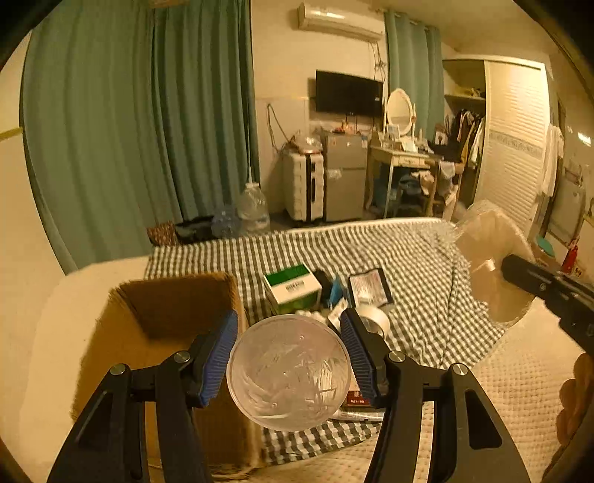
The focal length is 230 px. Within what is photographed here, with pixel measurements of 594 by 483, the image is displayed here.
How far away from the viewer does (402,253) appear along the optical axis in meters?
0.597

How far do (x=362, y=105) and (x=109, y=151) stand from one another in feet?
6.921

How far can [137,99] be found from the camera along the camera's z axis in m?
1.144

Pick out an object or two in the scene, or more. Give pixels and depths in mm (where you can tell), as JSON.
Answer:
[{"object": "air conditioner", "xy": [340, 20]}, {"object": "black television", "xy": [349, 93], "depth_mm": 1690}, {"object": "dressing table", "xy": [402, 156], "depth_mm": 1741}]

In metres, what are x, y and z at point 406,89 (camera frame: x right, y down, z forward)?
(1.254, -1.746, 1.695)

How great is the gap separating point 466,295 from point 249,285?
553 mm

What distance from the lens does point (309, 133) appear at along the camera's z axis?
1.893 meters

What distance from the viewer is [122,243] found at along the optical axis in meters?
1.022

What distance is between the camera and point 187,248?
2.009 feet

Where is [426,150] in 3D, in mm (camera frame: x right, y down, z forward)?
(1387, -1050, 1816)

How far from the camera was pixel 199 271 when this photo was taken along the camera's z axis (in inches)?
21.72

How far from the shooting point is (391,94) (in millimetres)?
1718

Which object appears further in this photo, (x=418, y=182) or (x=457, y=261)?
(x=418, y=182)

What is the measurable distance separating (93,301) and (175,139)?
177.6 centimetres

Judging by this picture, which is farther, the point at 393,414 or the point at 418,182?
the point at 418,182

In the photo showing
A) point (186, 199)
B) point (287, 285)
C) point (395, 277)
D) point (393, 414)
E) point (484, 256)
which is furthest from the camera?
point (186, 199)

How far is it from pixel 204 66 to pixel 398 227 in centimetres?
204.4

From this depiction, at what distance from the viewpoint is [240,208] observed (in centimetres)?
170.7
